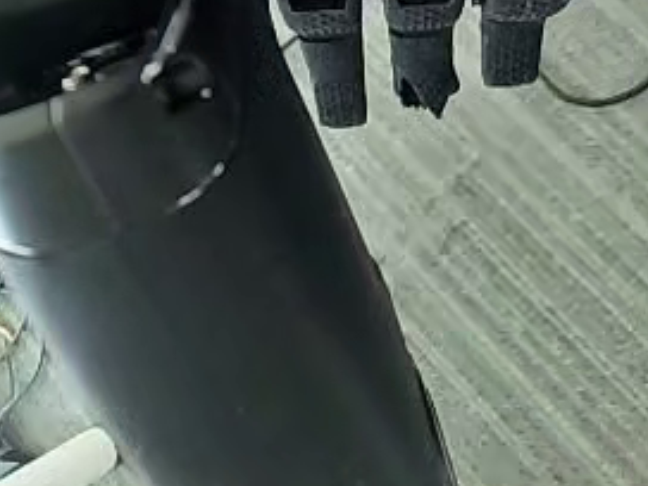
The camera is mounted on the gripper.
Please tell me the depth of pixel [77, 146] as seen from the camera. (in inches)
2.4 in
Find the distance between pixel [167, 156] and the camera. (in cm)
6.3 cm
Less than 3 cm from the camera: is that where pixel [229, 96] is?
no
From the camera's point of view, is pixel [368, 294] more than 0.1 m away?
no
